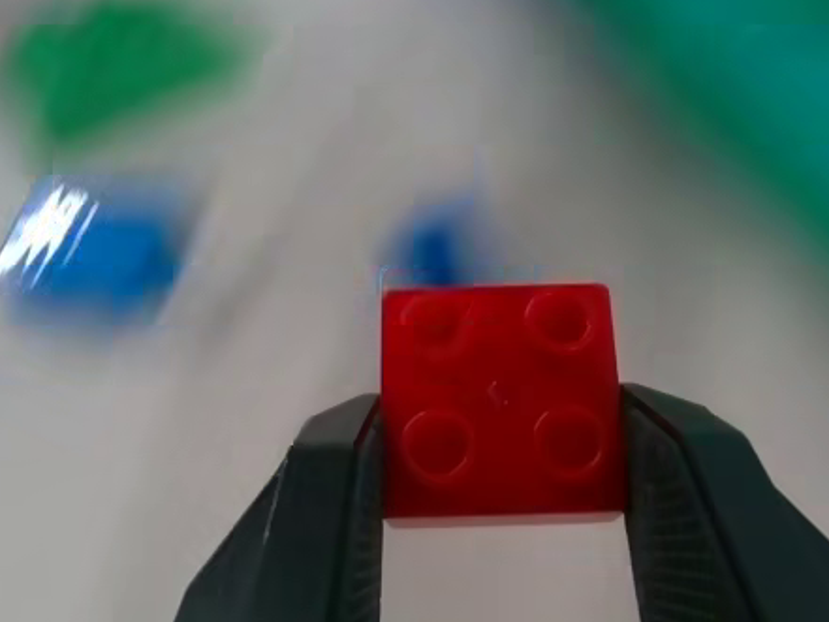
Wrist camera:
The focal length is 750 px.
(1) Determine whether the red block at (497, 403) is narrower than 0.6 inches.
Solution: No.
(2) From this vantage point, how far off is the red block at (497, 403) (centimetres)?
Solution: It's 9.2 centimetres away.
